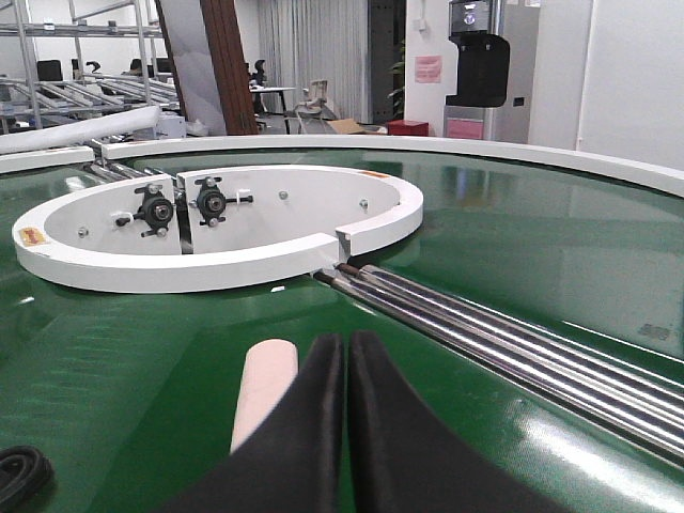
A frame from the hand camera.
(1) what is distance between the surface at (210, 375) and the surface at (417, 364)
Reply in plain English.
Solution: Somewhere around 0.182 m.
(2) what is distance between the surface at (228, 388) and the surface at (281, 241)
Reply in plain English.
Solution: Somewhere around 0.723 m.
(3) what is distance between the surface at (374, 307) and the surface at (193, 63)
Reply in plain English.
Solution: Somewhere around 1.851 m.
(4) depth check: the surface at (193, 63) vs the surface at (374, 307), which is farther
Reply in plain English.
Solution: Probably the surface at (193, 63).
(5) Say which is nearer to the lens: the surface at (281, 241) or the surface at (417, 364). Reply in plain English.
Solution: The surface at (417, 364), it seems.
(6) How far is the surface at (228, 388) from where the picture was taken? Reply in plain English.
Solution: Somewhere near 0.441 m.
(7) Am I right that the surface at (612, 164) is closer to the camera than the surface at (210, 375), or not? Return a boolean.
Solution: false
